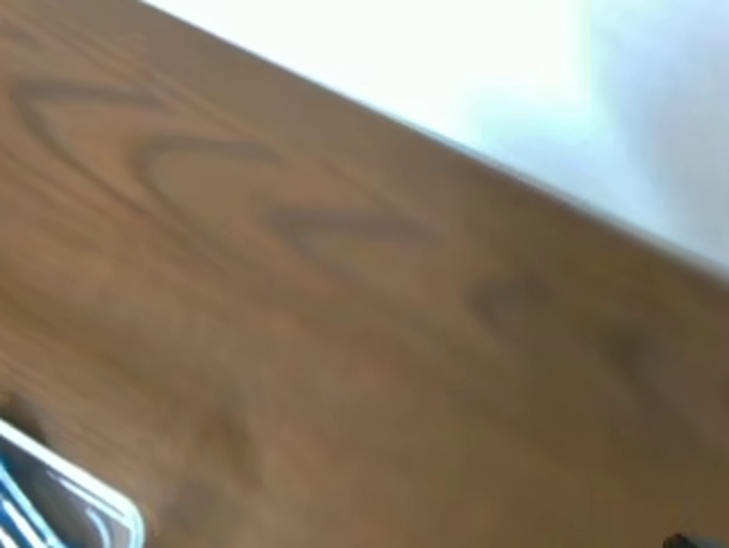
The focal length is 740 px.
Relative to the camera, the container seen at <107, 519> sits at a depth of 39.7 cm.
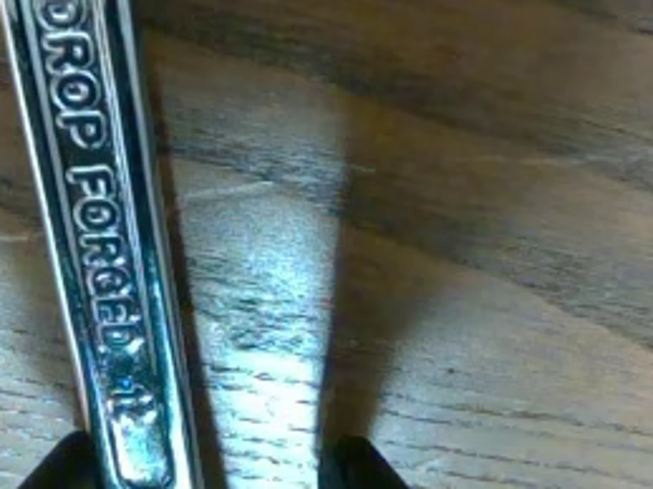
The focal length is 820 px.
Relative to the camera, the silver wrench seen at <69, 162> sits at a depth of 7.1 cm.
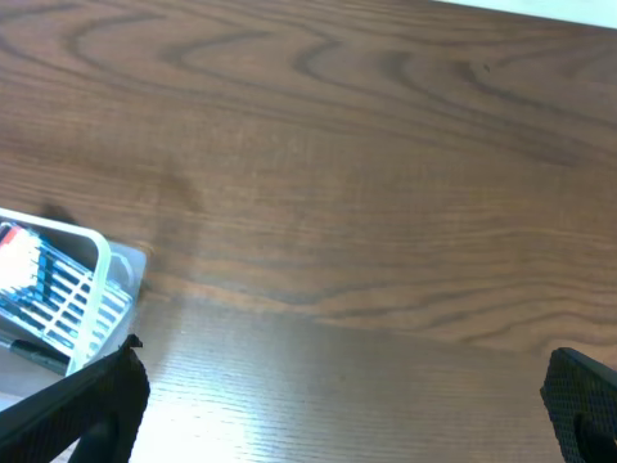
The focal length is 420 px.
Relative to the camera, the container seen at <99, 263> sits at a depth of 32.7 cm.
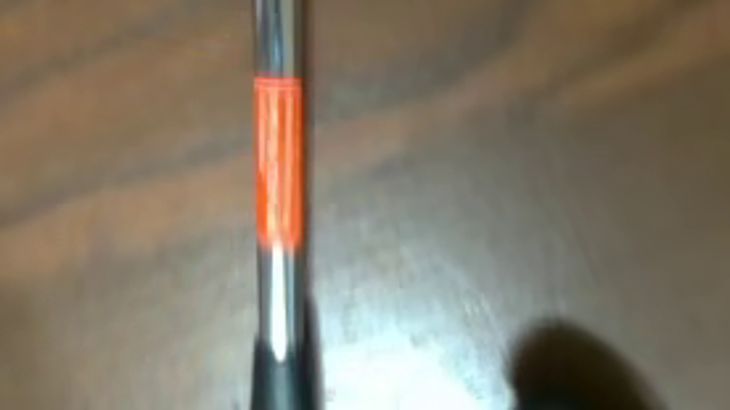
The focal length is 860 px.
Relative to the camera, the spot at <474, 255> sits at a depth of 18.6 cm.
